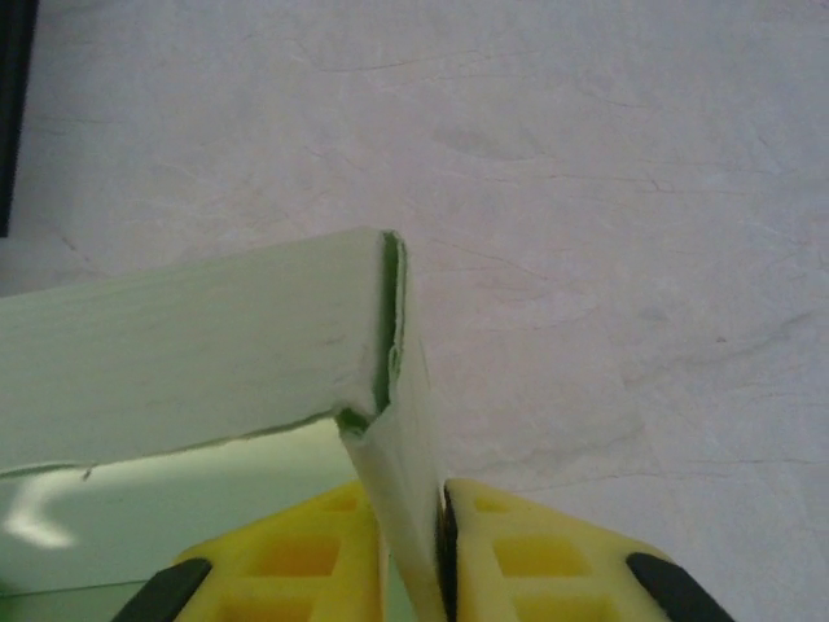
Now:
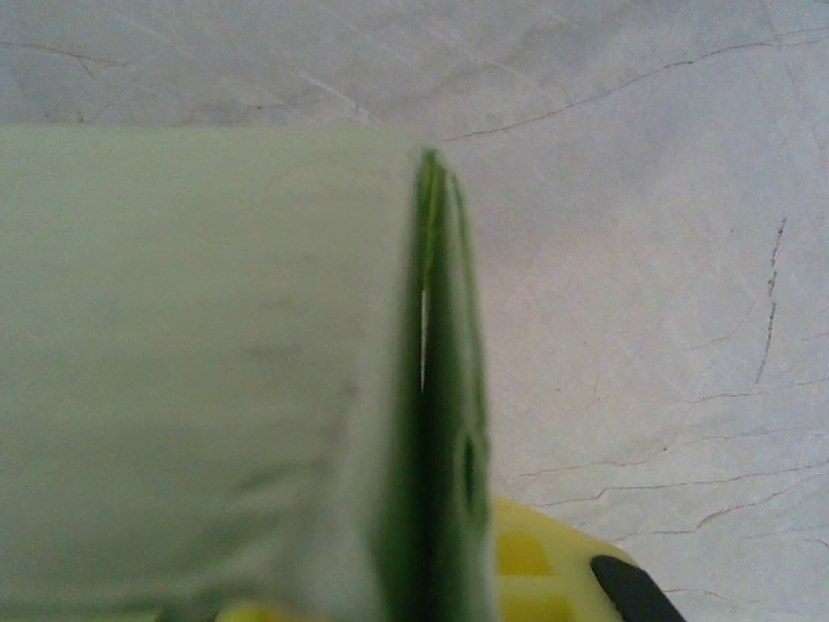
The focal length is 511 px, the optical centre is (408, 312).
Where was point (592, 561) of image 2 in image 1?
on the gripper
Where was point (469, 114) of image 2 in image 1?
[499, 482]
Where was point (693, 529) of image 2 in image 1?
out of view
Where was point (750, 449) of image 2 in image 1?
out of view
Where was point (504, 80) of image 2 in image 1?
[519, 469]
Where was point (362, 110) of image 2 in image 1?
[448, 471]
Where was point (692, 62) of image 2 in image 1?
[617, 477]
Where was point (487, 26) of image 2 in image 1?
[515, 444]
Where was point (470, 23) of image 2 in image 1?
[507, 442]
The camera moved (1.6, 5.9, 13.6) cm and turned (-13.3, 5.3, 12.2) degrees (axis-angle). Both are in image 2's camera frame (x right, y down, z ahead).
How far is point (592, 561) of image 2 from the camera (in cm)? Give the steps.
Same point in image 1: it moves with the camera, so can't triangulate
Depth by eye: about 6.2 cm
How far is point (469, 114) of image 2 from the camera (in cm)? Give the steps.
Same point in image 1: (499, 482)
Lens distortion: small
Corrected for the turn = (499, 482) rotated by (13.3, -5.3, -12.2) degrees = (468, 340)
Shift in y = 340 - 114 = 226 px
Pixels from centre = 340 - 312 = 28 px
Depth = (focal length * move down - pixels from centre * move ahead) / shift = (511 * 5.9 - 28 * 13.6) / 226 = (3014.9 - 380.8) / 226 = 2634.1 / 226 = 11.7 cm
